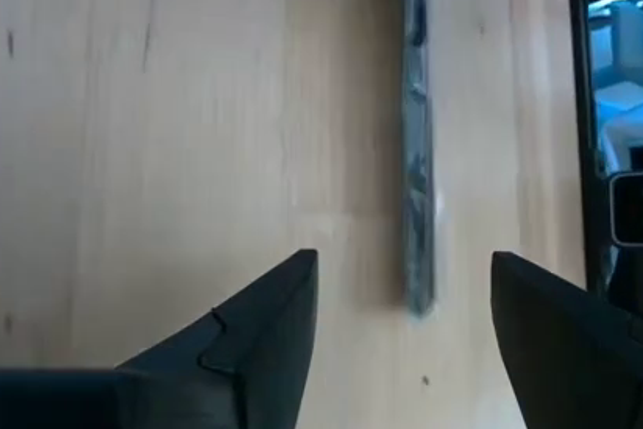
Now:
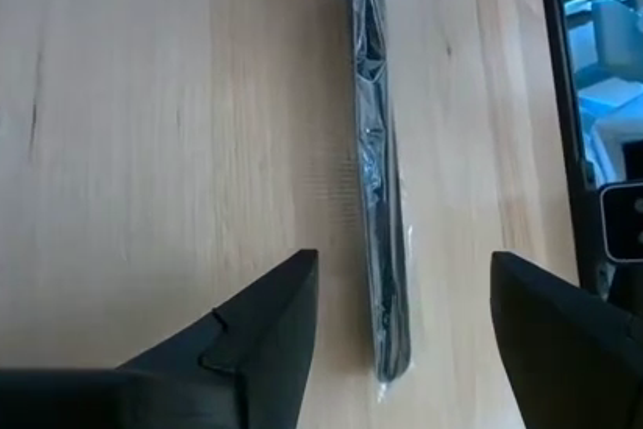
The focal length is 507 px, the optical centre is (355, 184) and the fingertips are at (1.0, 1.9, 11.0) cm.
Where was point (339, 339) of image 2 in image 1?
[376, 281]
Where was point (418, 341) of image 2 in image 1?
[443, 290]
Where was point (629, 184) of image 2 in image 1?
[639, 173]
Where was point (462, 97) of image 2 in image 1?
[491, 76]
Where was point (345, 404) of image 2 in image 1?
[379, 335]
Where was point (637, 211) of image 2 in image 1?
out of view
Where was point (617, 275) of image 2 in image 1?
[620, 257]
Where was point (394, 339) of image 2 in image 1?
[424, 286]
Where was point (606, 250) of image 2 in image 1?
[612, 234]
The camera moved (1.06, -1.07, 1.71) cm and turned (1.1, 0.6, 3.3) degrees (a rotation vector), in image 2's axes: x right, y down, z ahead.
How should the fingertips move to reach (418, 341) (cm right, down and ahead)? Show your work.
In image 1: (443, 290)
Lens distortion: small
With the camera's turn undone = (443, 290) rotated by (-1.1, -0.6, -3.3) degrees = (444, 295)
Shift in y = 295 − 341 = -46 px
Pixels from centre = 295 − 184 = 111 px
Depth = (focal length × move down − pixels from centre × move ahead) ÷ shift = (507 × (-1.07) − 111 × 1.71) ÷ (-46) = (-542.49 − 189.81) ÷ (-46) = -732.3 ÷ (-46) = 15.9 cm
Right of the camera = (x − centre x) × depth ÷ focal length = (418 − 355) × 15.9 ÷ 507 = 2.0 cm
Down from the camera = (y − centre y) × depth ÷ focal length = (341 − 184) × 15.9 ÷ 507 = 4.9 cm
From the fingertips = (right, down, depth) − fingertips = (2.0, 4.9, 15.9) − (1.0, 1.9, 11.0) = (1.0, 3.0, 4.9) cm
Is that point where the fingertips would close? no
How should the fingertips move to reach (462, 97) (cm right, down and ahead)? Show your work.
In image 1: (491, 76)
Lens distortion: small
With the camera's turn undone = (491, 76) rotated by (-1.1, -0.6, -3.3) degrees = (479, 79)
Shift in y = 79 − 97 = -18 px
Pixels from centre = 79 − 184 = -105 px
Depth = (focal length × move down − pixels from centre × move ahead) ÷ shift = (507 × (-1.07) − (-105) × 1.71) ÷ (-18) = (-542.49 − (-179.55)) ÷ (-18) = -362.94 ÷ (-18) = 20.2 cm
Right of the camera = (x − centre x) × depth ÷ focal length = (462 − 355) × 20.2 ÷ 507 = 4.3 cm
Down from the camera = (y − centre y) × depth ÷ focal length = (97 − 184) × 20.2 ÷ 507 = -3.5 cm
From the fingertips = (right, down, depth) − fingertips = (4.3, -3.5, 20.2) − (1.0, 1.9, 11.0) = (3.3, -5.4, 9.2) cm
Is that point where the fingertips would close? no
